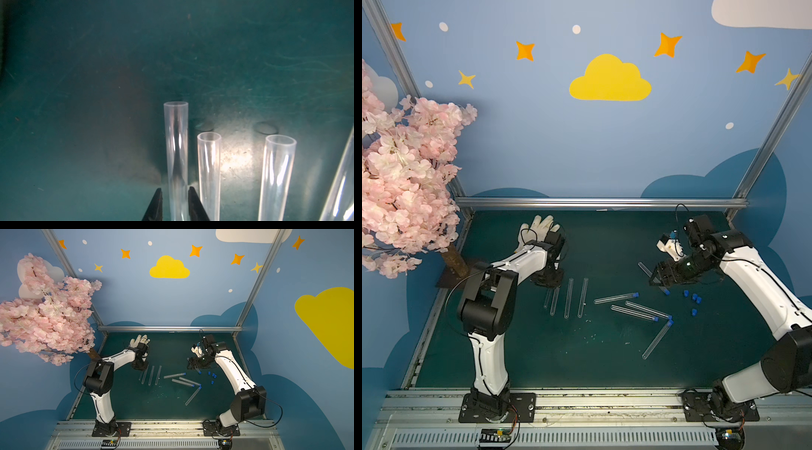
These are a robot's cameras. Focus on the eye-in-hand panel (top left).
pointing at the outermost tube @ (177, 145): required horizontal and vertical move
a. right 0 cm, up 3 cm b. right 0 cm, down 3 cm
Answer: a. right 0 cm, up 3 cm
